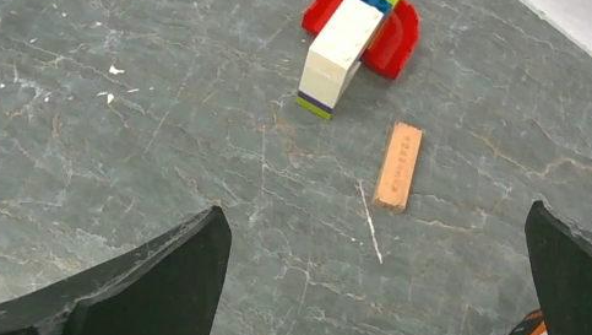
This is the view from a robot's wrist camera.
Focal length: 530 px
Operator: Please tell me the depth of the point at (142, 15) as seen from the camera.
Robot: approx. 46.3 centimeters
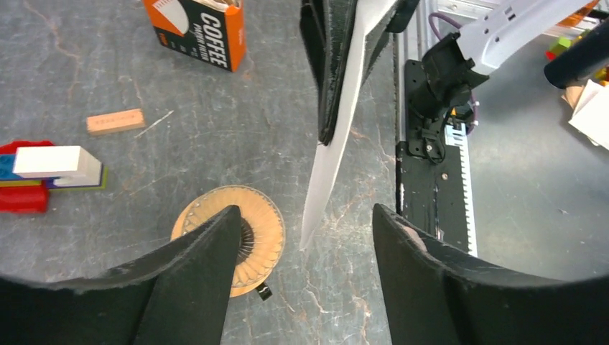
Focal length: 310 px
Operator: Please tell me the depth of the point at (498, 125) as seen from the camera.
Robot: approx. 58.4 centimeters
